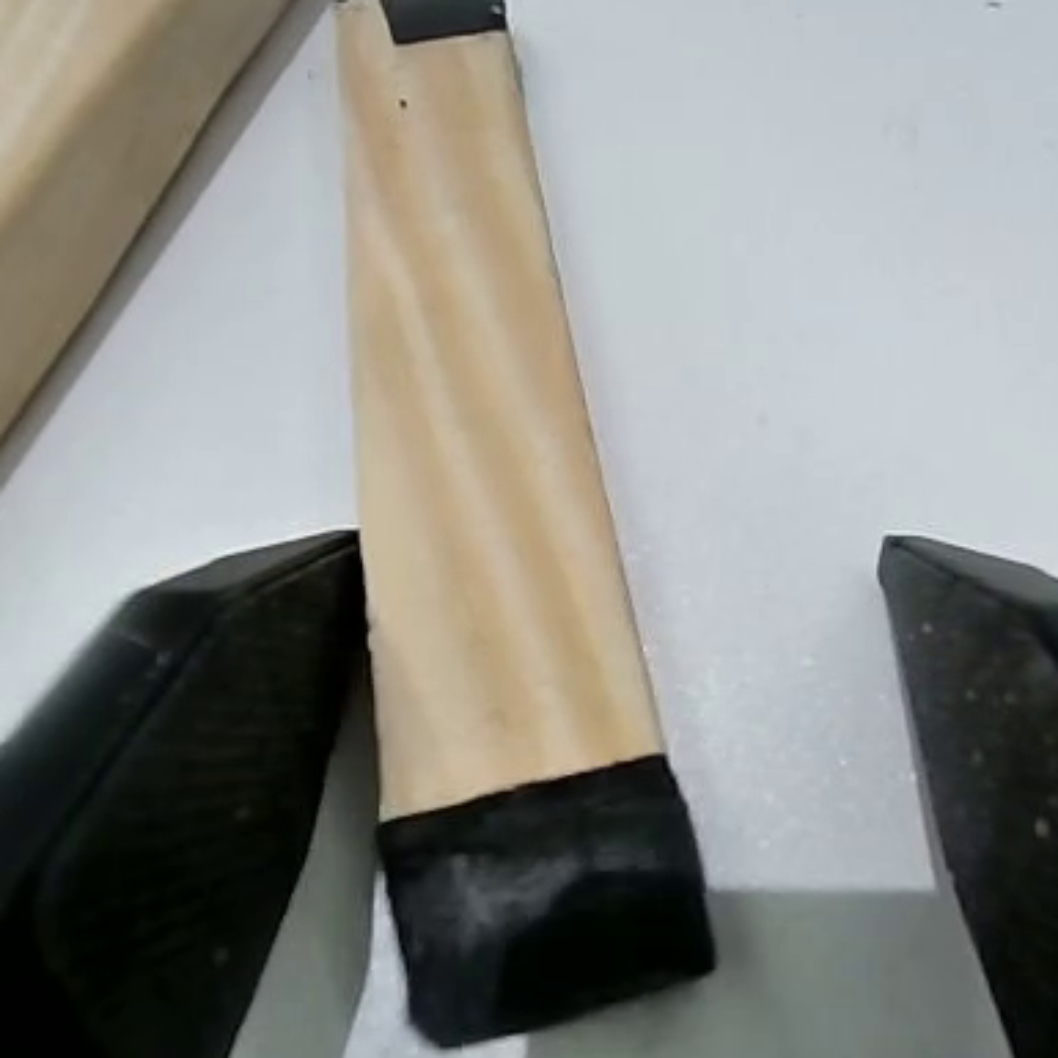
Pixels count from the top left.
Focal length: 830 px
Would the black end cap seen at 548,899 make it through a 0.05 m-wide passage?
(1) Yes
(2) No
1
